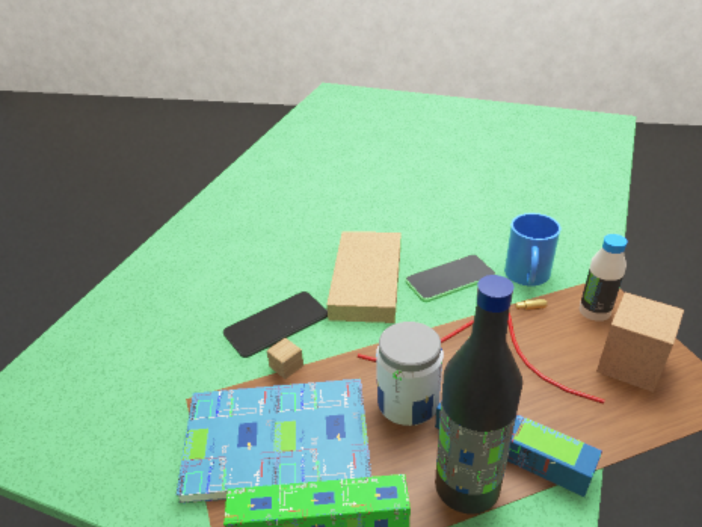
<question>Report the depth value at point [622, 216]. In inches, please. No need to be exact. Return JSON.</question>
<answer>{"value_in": 44}</answer>
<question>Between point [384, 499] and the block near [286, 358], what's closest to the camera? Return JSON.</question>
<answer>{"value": "point [384, 499]"}</answer>
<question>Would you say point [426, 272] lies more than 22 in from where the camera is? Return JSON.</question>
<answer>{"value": true}</answer>
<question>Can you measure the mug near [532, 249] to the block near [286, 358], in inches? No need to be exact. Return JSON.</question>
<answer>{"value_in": 16}</answer>
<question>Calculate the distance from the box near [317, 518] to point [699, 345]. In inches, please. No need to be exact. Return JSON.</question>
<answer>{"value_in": 62}</answer>
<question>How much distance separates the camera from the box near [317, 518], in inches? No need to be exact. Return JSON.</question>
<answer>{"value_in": 23}</answer>
